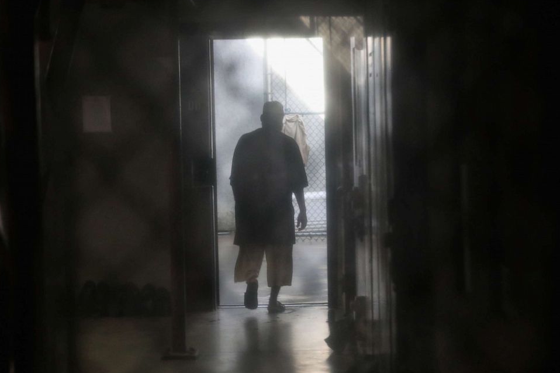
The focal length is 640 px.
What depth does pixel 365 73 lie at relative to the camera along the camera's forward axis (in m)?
2.08

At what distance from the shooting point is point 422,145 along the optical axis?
1.43 m

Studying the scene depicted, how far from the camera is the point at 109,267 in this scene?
134 inches

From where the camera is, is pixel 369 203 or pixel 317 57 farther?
pixel 317 57

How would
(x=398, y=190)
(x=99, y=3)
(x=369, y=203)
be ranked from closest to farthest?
1. (x=398, y=190)
2. (x=369, y=203)
3. (x=99, y=3)

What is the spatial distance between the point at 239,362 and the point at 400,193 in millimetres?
1362

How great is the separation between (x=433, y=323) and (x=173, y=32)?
5.68ft

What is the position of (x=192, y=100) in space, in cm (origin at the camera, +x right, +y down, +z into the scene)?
(-48, -47, 351)

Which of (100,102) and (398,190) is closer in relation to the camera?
(398,190)

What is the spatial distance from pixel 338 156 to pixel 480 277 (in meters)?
1.83

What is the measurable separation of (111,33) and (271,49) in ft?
7.79

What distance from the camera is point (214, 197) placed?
3619 mm

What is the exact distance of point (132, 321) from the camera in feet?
10.9

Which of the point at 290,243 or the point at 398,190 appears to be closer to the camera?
the point at 398,190

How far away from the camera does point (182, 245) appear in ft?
8.53

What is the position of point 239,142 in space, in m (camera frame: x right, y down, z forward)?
(-0.22, -0.24, 3.55)

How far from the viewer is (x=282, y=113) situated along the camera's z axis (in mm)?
3601

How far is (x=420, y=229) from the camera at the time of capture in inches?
56.2

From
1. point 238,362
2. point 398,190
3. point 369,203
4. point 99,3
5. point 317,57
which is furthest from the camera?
point 317,57

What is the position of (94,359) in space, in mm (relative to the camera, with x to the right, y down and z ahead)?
(-756, 708, 2602)

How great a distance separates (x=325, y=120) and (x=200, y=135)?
0.70 m

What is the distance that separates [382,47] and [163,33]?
6.49 ft

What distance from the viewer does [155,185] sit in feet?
11.1
